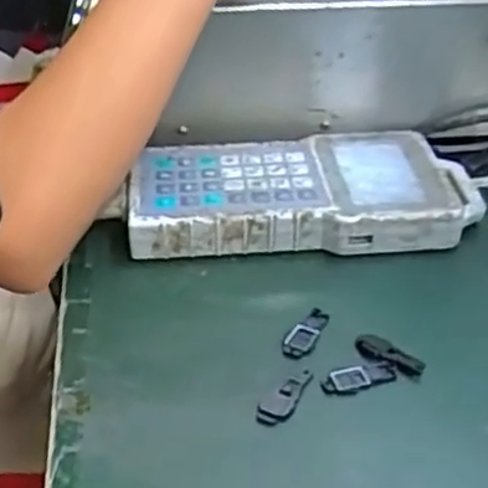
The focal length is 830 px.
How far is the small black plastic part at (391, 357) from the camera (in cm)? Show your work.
Opposite edges: (355, 340), (424, 370)
Real size ~ 3.9 cm
Size in pixels = sqrt((424 - 355)**2 + (370 - 340)**2) = 75 px
Depth = focal length * real size / size in pixels = 830 * 3.9 / 75 = 43.2 cm
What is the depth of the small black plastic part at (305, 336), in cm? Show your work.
Opposite edges: (321, 309), (285, 355)
Real size ~ 3.2 cm
Size in pixels = sqrt((321 - 285)**2 + (355 - 309)**2) = 58 px
Depth = focal length * real size / size in pixels = 830 * 3.2 / 58 = 45.8 cm
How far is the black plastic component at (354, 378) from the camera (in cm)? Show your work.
Opposite edges: (320, 386), (395, 372)
Real size ~ 3.9 cm
Size in pixels = sqrt((395 - 320)**2 + (386 - 372)**2) = 76 px
Depth = focal length * real size / size in pixels = 830 * 3.9 / 76 = 42.6 cm
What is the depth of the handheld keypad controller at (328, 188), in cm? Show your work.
Opposite edges: (126, 215), (484, 202)
Real size ~ 23.4 cm
Size in pixels = sqrt((484 - 126)**2 + (215 - 202)**2) = 358 px
Depth = focal length * real size / size in pixels = 830 * 23.4 / 358 = 54.3 cm
